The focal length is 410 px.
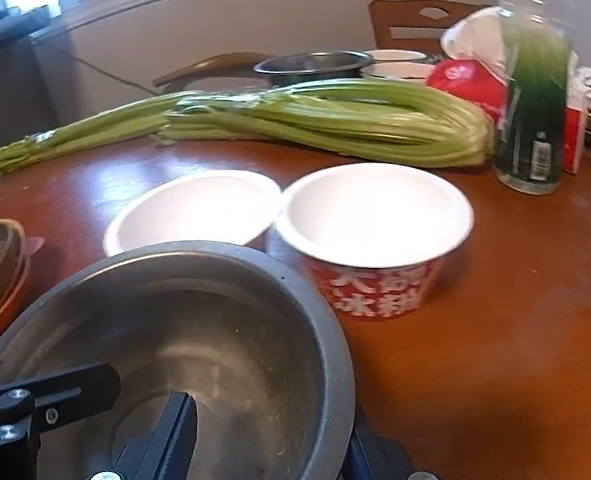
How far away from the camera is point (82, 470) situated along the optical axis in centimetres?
12.7

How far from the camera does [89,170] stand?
1.590 ft

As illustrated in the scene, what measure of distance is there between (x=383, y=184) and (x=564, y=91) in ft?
0.610

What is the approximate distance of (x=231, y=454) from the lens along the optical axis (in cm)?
13.3

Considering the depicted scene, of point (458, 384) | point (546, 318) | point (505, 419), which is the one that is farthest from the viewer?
point (546, 318)

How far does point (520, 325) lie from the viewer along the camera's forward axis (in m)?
0.205

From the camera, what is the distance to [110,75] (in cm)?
127.7

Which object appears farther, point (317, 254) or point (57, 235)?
point (57, 235)

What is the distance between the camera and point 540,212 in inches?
11.63

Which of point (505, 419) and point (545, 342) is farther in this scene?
point (545, 342)

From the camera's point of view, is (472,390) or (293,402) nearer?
(293,402)

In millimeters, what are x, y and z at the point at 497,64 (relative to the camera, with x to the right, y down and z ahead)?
(216, -195, 369)

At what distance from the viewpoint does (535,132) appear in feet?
0.936

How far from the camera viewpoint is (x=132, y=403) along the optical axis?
0.154 metres

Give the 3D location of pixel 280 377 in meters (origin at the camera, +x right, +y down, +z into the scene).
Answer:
(-0.005, 0.049, 0.139)

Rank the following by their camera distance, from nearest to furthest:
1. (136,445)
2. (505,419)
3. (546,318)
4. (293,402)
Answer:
1. (136,445)
2. (293,402)
3. (505,419)
4. (546,318)

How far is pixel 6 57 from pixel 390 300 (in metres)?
1.393

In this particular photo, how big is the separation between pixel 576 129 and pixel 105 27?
1.413 meters

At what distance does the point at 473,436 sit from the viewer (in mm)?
156

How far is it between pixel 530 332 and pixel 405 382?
0.274ft

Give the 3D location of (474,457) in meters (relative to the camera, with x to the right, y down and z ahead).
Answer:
(0.081, 0.092, 0.147)

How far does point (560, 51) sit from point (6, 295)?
17.58 inches

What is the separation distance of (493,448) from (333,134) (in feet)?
1.041
